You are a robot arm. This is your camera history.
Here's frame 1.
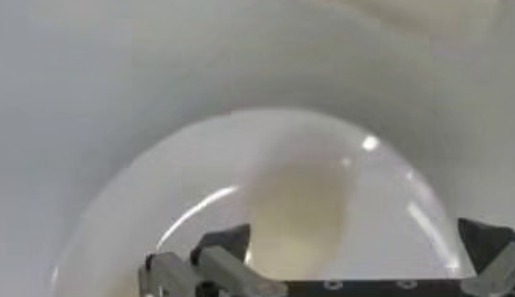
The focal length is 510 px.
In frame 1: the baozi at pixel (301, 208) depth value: 0.404m
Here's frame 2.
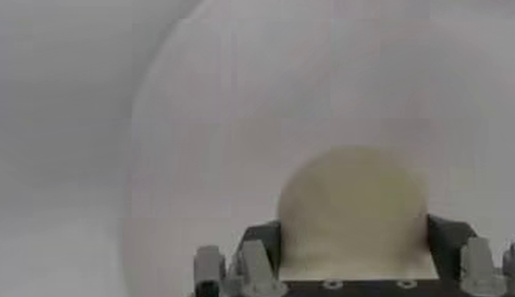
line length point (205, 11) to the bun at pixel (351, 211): 0.133m
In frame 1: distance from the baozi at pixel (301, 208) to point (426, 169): 0.113m
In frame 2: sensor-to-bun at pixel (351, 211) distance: 0.224m
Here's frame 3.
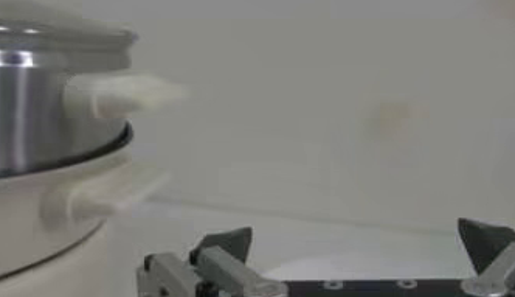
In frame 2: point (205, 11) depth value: 0.277m
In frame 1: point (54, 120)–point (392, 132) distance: 0.257m
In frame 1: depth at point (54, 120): 0.385m
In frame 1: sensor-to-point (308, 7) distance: 0.406m
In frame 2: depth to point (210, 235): 0.302m
